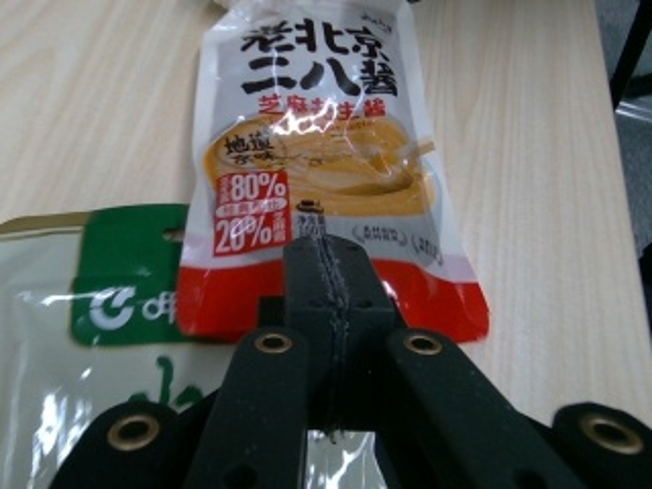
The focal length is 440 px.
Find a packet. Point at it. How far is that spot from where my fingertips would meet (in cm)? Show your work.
Where the fingertips would meet: at (321, 269), depth ≈ 11.2 cm
Packet: at (318, 164), depth ≈ 14.0 cm
Ahead = object depth − fingertip depth = 14.0 − 11.2 = 2.8 cm
Right of the fingertips ≈ 0.2 cm
Down from the fingertips ≈ -3.2 cm
Straight-line distance = √(ahead² + right² + down²) = √(2.8² + 0.2² + (-3.2)²) = 4.3 cm
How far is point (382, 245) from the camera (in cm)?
12.4
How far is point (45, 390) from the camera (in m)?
0.111
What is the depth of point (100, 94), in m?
0.169
